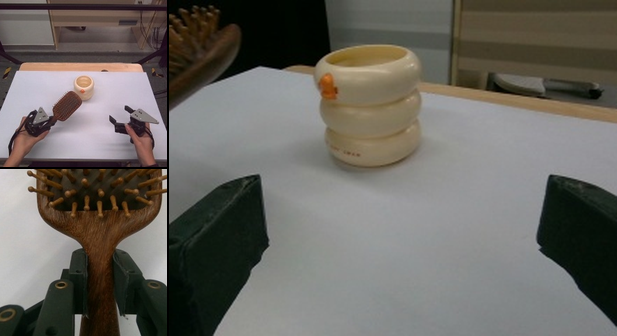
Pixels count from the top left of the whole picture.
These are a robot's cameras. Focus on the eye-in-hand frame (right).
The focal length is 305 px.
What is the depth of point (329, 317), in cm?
17.8
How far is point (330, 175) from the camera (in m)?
0.30
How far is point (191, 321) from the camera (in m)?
0.06
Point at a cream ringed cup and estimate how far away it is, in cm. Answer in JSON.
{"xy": [371, 109], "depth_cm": 26.8}
